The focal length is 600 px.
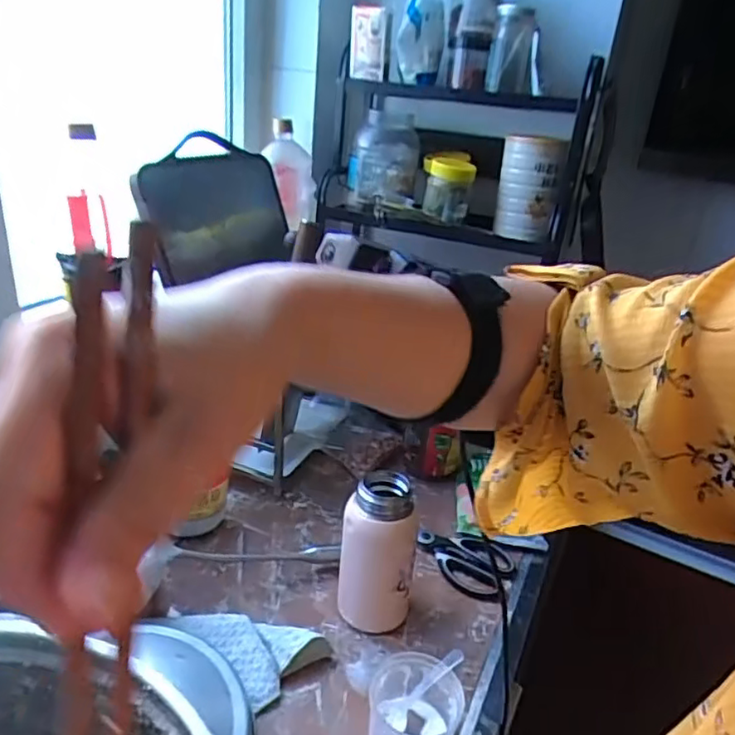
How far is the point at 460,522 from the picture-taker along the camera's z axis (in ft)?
2.592

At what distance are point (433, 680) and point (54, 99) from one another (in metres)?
1.559

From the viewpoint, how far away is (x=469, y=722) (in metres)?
0.570

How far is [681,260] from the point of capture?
1.173m

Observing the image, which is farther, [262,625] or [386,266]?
[262,625]

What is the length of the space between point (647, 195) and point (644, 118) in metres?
0.131

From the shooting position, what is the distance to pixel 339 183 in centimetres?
108.6

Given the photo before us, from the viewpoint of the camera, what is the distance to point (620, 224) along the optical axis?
1.108 meters

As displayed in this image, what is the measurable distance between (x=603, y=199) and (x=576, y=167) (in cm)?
15.7

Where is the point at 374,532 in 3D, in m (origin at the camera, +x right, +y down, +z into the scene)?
(0.007, 0.165, 0.599)

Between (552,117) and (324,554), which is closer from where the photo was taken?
(324,554)

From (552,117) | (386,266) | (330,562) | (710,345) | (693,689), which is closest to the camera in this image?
(710,345)

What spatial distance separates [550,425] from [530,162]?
2.251ft

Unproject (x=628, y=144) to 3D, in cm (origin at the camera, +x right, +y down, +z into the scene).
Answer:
(44.6, -38.1, 102.9)

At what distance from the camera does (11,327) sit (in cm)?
71.1

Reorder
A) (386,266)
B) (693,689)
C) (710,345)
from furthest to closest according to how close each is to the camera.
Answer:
(693,689), (386,266), (710,345)

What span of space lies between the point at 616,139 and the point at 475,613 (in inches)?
30.91

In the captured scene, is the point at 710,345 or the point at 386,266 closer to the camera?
the point at 710,345

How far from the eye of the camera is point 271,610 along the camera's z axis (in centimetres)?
66.6

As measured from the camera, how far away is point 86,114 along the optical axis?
1.479m

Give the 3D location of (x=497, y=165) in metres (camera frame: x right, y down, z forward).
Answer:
(0.215, -0.334, 0.995)

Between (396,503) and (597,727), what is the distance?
1045mm

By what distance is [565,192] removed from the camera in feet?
3.134
